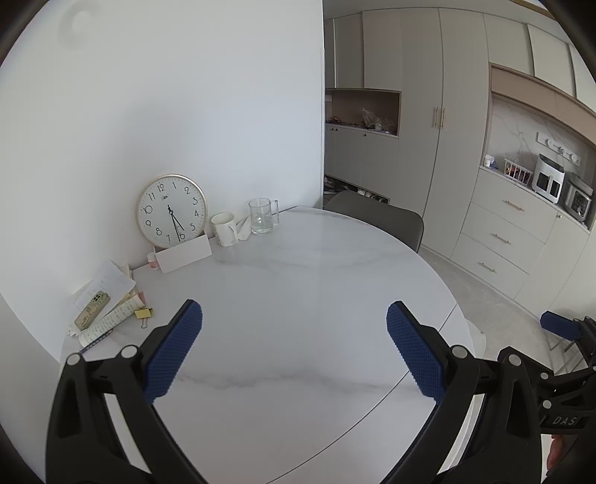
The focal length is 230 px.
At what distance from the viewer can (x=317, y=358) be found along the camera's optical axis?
1.487 feet

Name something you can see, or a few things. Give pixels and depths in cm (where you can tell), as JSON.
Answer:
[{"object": "gold phone", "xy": [91, 315]}, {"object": "little yellow clip", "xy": [143, 313], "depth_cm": 51.8}, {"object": "white card", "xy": [183, 252], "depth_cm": 68.9}, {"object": "big round table", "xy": [298, 298], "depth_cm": 60.3}]

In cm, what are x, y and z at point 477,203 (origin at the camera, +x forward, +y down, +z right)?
(138.5, -31.0, 147.6)

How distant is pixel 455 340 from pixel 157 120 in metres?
1.049

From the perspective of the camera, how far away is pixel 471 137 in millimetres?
1224

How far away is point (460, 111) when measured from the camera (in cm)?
119.2

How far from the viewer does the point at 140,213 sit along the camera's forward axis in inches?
24.76

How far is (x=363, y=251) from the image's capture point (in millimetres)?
767

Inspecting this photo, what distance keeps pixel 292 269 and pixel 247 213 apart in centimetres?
35.0

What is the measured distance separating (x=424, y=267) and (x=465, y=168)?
132.9cm

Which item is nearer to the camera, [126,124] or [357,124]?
[126,124]

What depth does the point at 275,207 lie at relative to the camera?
2.847ft

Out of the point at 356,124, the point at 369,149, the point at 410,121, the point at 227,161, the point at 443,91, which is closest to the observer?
the point at 227,161

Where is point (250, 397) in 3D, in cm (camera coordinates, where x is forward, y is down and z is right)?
(37.7, 30.9, -8.6)

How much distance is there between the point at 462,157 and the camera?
1.352m

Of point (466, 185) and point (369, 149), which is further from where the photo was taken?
point (369, 149)

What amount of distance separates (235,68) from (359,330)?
89.2 cm

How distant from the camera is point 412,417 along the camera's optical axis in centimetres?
31.0
